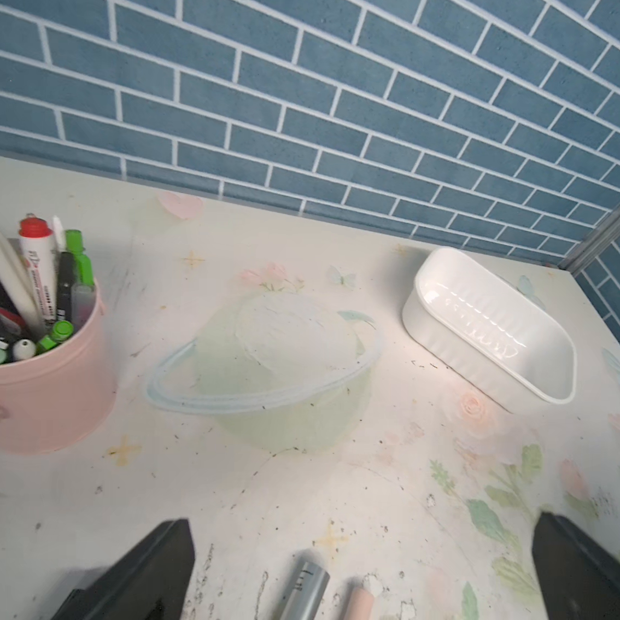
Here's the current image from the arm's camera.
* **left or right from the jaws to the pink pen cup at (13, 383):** left
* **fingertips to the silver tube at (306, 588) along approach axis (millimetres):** 101
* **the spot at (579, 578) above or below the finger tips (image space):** below
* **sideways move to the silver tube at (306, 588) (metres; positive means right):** -0.04
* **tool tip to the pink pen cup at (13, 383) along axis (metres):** 0.11
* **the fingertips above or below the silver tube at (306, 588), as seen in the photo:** above
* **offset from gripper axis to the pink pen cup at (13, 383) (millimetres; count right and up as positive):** [-200, -40]
